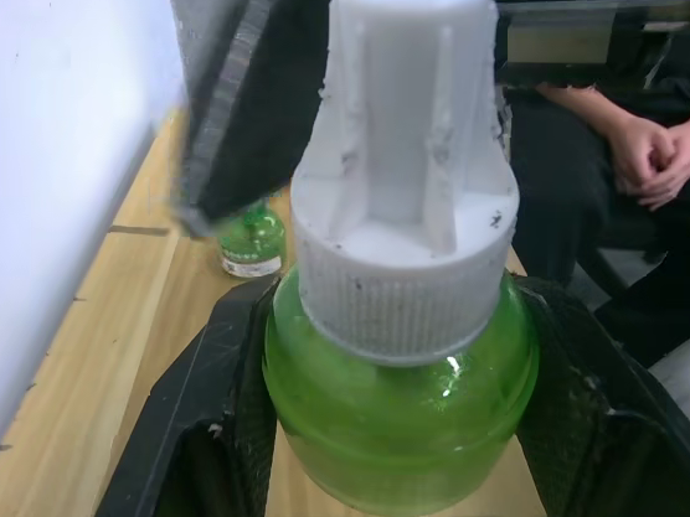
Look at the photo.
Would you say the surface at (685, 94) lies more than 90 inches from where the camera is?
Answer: No.
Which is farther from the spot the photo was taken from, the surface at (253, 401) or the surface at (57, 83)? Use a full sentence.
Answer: Of the pair the surface at (253, 401) and the surface at (57, 83), the one farther out is the surface at (57, 83).
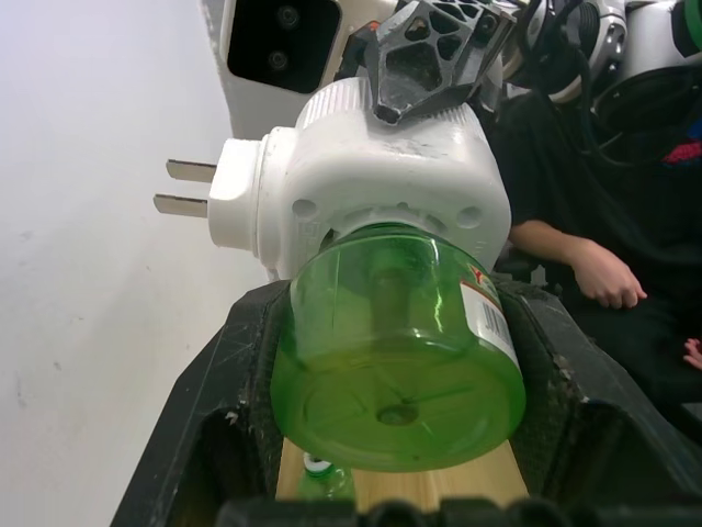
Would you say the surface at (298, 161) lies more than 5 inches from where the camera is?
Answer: No.
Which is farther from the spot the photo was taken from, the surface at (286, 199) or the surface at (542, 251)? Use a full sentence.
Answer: Of the pair the surface at (286, 199) and the surface at (542, 251), the one farther out is the surface at (542, 251).
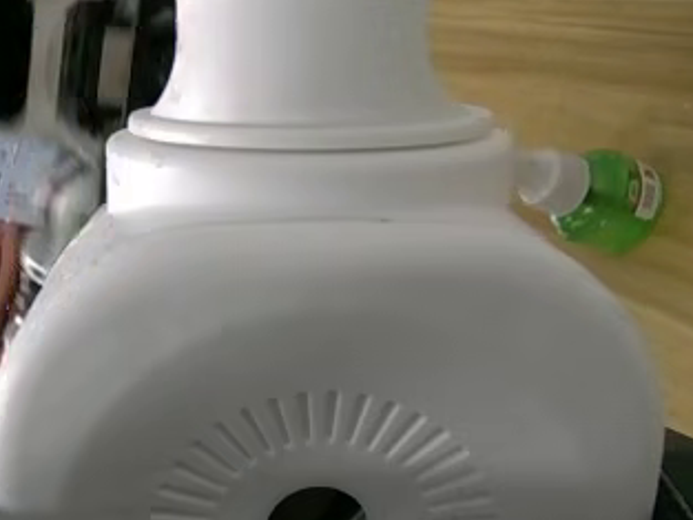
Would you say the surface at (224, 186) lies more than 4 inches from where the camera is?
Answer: No.
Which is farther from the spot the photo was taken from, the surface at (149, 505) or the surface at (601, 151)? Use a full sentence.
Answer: Of the pair the surface at (149, 505) and the surface at (601, 151), the one farther out is the surface at (601, 151).
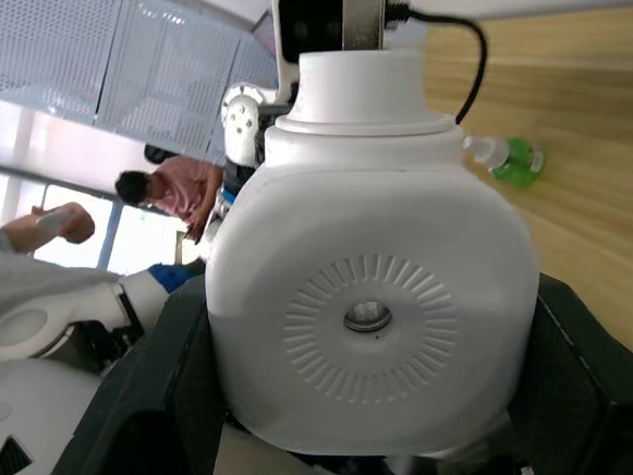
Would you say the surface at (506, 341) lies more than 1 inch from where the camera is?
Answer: Yes.
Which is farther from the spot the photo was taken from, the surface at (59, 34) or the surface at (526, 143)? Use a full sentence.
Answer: Of the pair the surface at (59, 34) and the surface at (526, 143), the one farther out is the surface at (59, 34).
